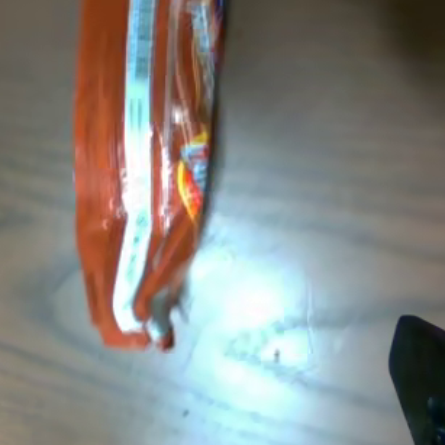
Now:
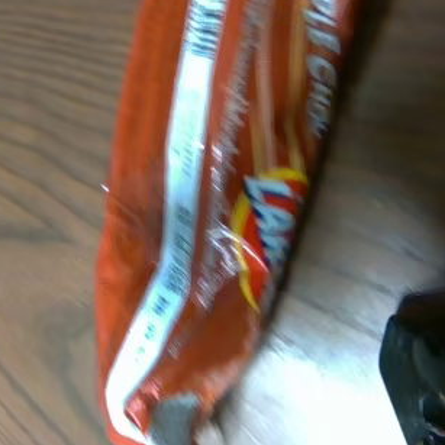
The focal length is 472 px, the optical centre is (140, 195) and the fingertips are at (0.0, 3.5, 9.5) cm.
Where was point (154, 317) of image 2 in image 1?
[134, 248]
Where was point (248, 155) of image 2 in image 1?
[180, 132]
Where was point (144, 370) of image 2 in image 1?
[136, 283]
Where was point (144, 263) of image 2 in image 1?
[117, 216]
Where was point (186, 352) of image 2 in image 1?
[161, 262]
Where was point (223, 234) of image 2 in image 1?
[170, 185]
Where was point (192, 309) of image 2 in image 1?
[158, 235]
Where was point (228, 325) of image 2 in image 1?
[180, 239]
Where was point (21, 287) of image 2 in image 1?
out of view
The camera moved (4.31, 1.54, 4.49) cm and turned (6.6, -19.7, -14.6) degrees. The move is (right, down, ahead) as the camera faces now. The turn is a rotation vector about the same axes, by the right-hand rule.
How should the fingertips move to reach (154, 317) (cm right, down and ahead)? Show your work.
Match in image 1: (134, 248)
Lens distortion: small
With the camera's turn undone = (134, 248) rotated by (-6.6, 19.7, 14.6) degrees = (280, 326)
Shift in x = 280 - 154 = 126 px
Pixels from centre = 280 - 140 = 140 px
Depth = (focal length * move right - pixels from centre * move ahead) / shift = (472 * 4.31 - 140 * 4.49) / 126 = (2034.32 - 628.6) / 126 = 1405.72 / 126 = 11.2 cm
Right of the camera = (x - centre x) * depth / focal length = (154 - 140) * 11.2 / 472 = 0.3 cm
Down from the camera = (y - centre y) * depth / focal length = (317 - 195) * 11.2 / 472 = 2.9 cm
From the fingertips = (right, down, depth) - fingertips = (0.3, 2.9, 11.2) - (0.0, 3.5, 9.5) = (0.3, -0.6, 1.7) cm
Would closing now pinch that exact spot? no
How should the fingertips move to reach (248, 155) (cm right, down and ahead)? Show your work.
Match in image 1: (180, 132)
Lens distortion: small
With the camera's turn undone = (180, 132) rotated by (-6.6, 19.7, 14.6) degrees = (362, 218)
Shift in x = 362 - 248 = 114 px
Pixels from centre = 362 - 140 = 222 px
Depth = (focal length * move right - pixels from centre * move ahead) / shift = (472 * 4.31 - 222 * 4.49) / 114 = (2034.32 - 996.78) / 114 = 1037.54 / 114 = 9.1 cm
Right of the camera = (x - centre x) * depth / focal length = (248 - 140) * 9.1 / 472 = 2.1 cm
Down from the camera = (y - centre y) * depth / focal length = (155 - 195) * 9.1 / 472 = -0.8 cm
From the fingertips = (right, down, depth) - fingertips = (2.1, -0.8, 9.1) - (0.0, 3.5, 9.5) = (2.1, -4.3, -0.4) cm
Would closing now pinch that exact spot? no
